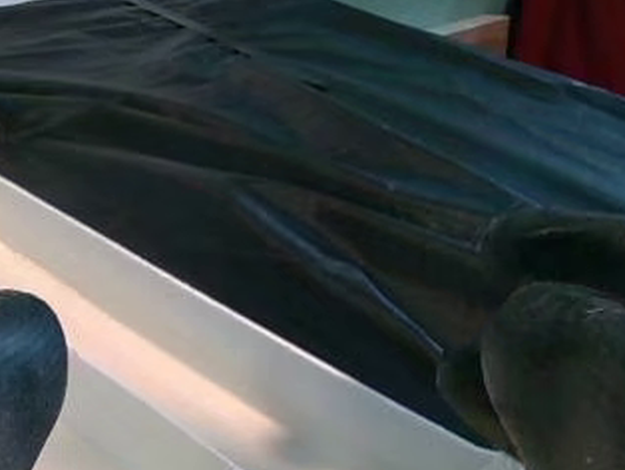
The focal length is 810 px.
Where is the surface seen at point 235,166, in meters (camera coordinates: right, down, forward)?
(-0.048, -0.042, 0.500)

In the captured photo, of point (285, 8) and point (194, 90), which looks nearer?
point (194, 90)

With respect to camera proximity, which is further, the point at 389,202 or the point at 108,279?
the point at 389,202

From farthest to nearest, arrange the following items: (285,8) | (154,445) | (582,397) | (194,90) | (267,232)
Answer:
1. (285,8)
2. (194,90)
3. (267,232)
4. (154,445)
5. (582,397)

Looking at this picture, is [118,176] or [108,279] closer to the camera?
[108,279]

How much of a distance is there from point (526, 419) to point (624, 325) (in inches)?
0.75

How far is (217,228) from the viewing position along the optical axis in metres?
0.432

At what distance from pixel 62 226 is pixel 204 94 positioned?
270mm

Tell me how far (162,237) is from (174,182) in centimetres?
6.6

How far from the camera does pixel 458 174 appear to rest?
1.652 ft

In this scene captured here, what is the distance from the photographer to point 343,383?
0.879 ft

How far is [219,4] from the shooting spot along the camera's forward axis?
814mm

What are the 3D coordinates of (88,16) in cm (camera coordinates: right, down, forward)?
(-20.8, -20.2, 74.4)

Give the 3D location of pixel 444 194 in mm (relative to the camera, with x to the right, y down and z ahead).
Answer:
(74, -23, 479)

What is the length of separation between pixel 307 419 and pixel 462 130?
1.093 ft

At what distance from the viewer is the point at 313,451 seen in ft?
0.906

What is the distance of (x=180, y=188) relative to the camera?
1.539 feet

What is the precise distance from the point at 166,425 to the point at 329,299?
14.0 cm

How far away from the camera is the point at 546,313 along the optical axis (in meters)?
0.094

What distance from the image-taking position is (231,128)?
536 millimetres

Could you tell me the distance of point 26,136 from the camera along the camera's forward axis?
52.0 cm

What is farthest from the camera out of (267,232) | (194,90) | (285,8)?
(285,8)

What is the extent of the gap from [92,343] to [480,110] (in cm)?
37.6
